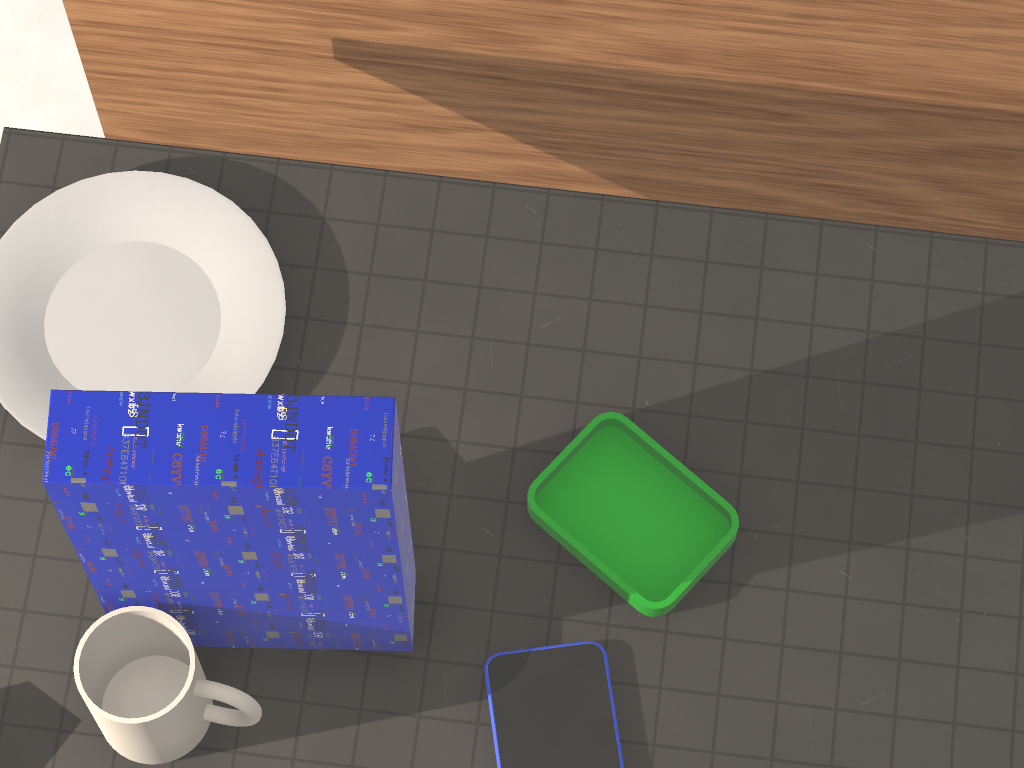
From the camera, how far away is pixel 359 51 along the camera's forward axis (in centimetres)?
198.3

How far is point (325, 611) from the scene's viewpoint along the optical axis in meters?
1.589

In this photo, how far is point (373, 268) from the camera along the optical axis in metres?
1.758

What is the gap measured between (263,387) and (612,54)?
0.391 metres

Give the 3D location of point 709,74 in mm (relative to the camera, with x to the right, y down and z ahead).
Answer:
(141, -221, 1949)

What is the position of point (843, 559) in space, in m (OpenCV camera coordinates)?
(0.205, 0.108, 1.685)

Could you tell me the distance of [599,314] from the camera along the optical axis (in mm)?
1746

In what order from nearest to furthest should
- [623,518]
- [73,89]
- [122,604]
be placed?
[122,604], [623,518], [73,89]

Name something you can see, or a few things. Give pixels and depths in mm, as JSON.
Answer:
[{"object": "box", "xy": [240, 513], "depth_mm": 1428}, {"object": "mug", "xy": [147, 678], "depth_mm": 1654}]

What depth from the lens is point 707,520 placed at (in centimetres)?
169.1

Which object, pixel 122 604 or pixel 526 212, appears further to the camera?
pixel 526 212

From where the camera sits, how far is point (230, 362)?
1723mm

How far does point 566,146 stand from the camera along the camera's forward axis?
2083 mm

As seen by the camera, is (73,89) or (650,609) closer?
(650,609)

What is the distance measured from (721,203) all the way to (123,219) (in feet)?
1.851

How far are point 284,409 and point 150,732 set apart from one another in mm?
268

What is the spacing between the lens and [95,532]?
146.3cm

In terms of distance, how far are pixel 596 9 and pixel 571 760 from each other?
54.5cm
